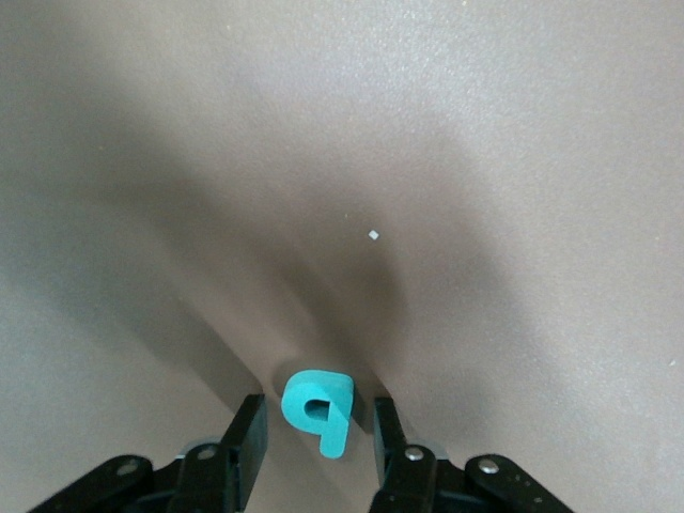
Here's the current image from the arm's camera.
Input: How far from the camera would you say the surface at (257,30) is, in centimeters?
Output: 12.3 cm
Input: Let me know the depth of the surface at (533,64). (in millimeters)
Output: 120 mm
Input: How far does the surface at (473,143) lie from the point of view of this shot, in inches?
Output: 5.0 in
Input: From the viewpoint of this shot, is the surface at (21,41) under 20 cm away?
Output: yep
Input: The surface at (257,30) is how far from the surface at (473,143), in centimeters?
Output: 7.4 cm
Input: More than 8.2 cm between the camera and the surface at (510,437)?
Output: yep
